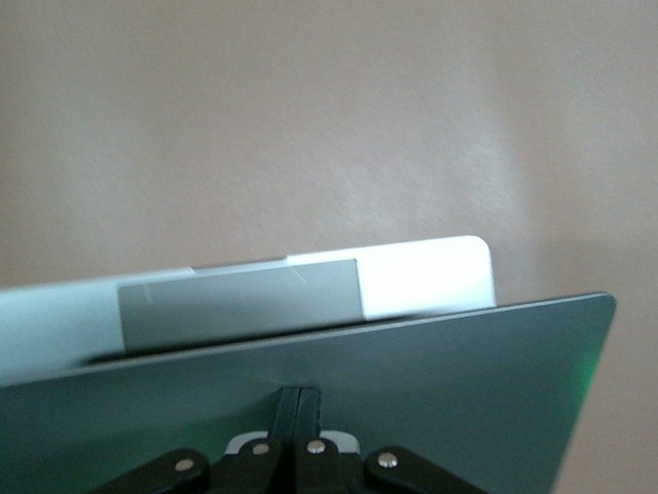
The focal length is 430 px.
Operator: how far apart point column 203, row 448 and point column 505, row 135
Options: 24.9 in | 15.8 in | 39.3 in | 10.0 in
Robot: 10.0 in
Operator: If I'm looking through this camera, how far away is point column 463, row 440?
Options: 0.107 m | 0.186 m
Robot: 0.186 m
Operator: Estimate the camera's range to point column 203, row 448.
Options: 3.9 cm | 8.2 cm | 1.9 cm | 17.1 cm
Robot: 17.1 cm
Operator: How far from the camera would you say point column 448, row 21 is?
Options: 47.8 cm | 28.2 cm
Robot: 28.2 cm
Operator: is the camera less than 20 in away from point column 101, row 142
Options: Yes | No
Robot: Yes
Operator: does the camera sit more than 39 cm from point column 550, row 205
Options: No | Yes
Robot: No
